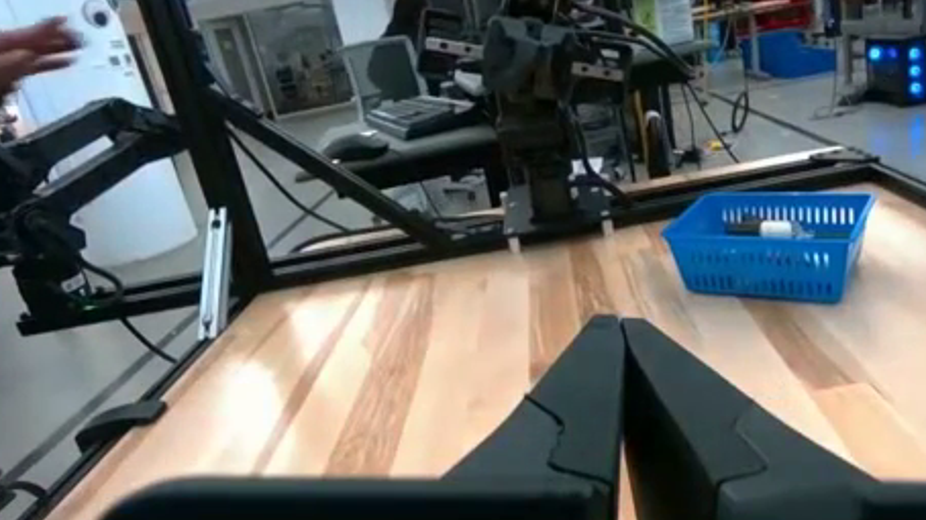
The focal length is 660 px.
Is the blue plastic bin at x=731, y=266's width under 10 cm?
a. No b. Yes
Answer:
a
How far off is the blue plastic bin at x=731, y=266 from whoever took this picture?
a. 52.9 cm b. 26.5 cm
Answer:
a
